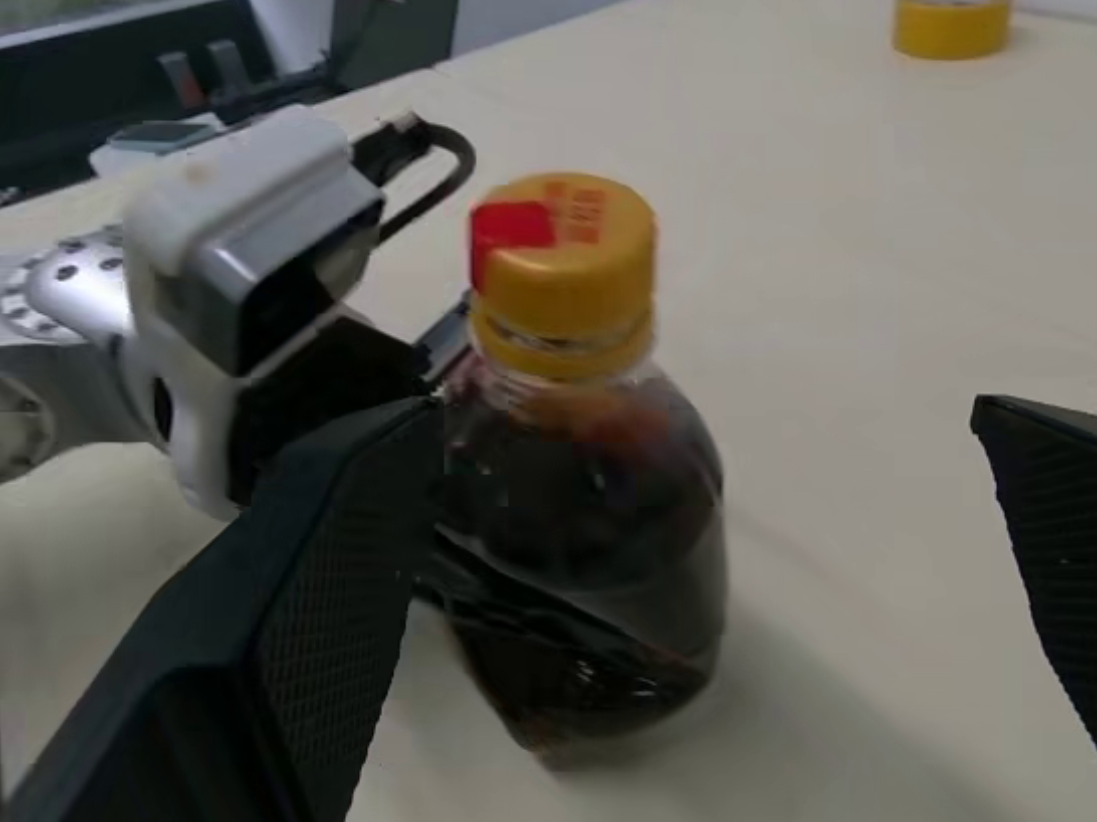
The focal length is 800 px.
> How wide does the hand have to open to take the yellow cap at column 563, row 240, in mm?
29
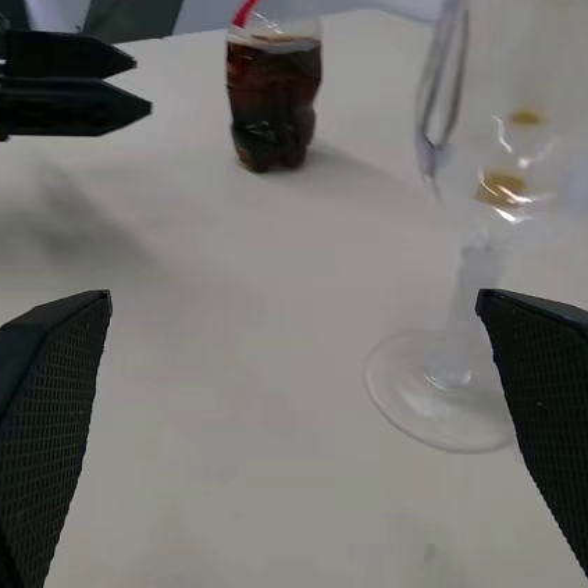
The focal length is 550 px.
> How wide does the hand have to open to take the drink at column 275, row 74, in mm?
58
